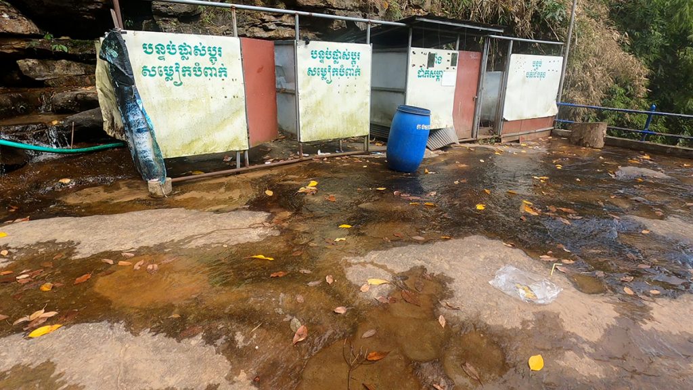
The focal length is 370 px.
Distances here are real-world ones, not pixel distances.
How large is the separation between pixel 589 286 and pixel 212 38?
5148 mm

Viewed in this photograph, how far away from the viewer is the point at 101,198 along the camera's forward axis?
4.75 metres

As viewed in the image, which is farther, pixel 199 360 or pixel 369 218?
pixel 369 218

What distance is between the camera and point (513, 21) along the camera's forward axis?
35.0ft

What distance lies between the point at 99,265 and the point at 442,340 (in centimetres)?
291

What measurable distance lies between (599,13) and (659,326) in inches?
597

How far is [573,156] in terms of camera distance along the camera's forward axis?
8219 millimetres

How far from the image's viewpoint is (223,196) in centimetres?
494

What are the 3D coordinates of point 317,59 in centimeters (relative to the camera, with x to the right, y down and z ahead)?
(-48, -221, 604)

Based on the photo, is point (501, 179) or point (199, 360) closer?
point (199, 360)

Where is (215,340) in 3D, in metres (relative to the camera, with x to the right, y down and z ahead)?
(-0.85, 0.95, 2.42)

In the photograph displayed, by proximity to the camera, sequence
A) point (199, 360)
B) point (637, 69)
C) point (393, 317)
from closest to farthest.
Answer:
point (199, 360), point (393, 317), point (637, 69)

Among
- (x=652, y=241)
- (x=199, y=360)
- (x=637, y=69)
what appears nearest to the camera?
(x=199, y=360)

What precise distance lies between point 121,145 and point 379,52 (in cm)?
526

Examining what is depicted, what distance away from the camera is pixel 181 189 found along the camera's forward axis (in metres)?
5.14

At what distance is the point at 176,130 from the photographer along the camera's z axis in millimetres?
4992

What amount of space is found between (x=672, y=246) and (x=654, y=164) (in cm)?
479

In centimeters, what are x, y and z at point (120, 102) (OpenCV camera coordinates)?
(-270, -110, 443)

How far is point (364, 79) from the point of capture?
6.74 m

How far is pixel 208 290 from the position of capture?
2926 mm

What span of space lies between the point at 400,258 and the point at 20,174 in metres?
5.33

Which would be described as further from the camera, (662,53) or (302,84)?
(662,53)

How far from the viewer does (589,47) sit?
11.8 metres
